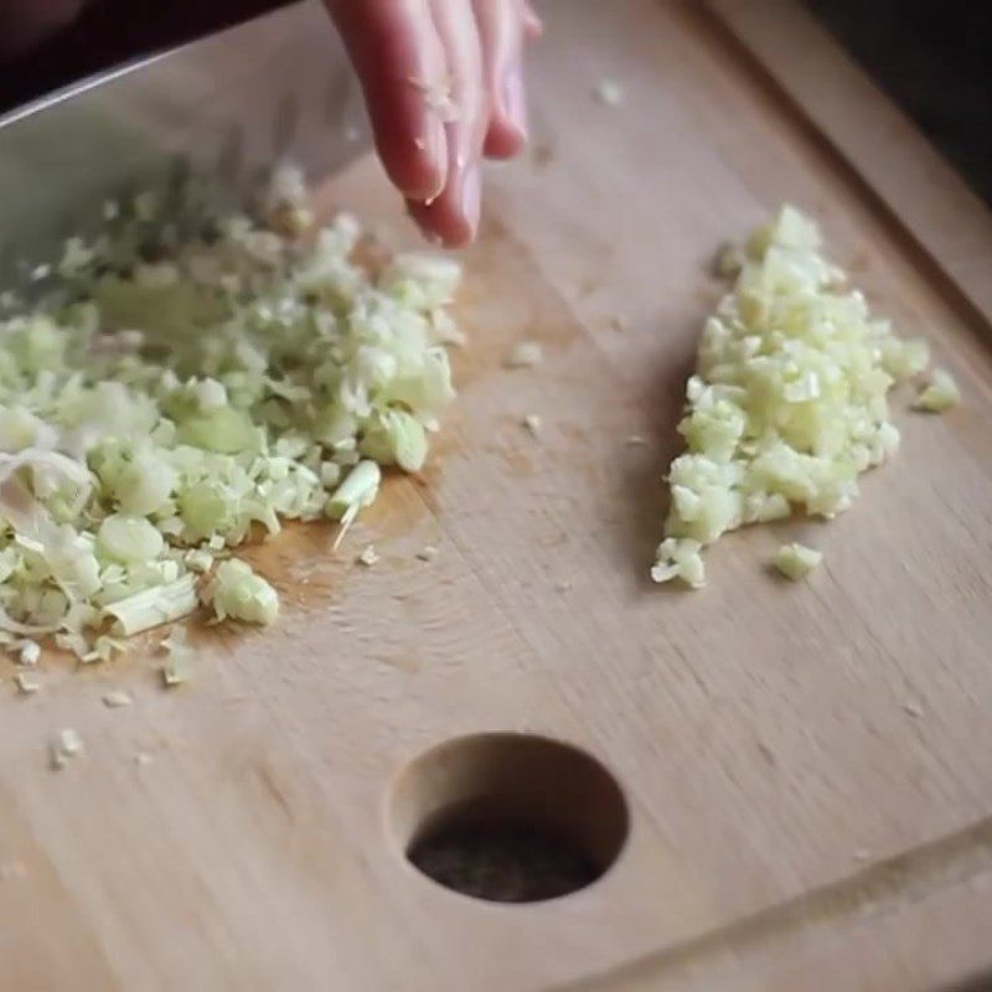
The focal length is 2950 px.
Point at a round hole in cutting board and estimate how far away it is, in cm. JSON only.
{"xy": [509, 816], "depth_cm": 55.2}
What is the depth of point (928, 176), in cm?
63.8
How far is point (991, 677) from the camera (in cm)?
55.2
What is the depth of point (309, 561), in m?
0.568
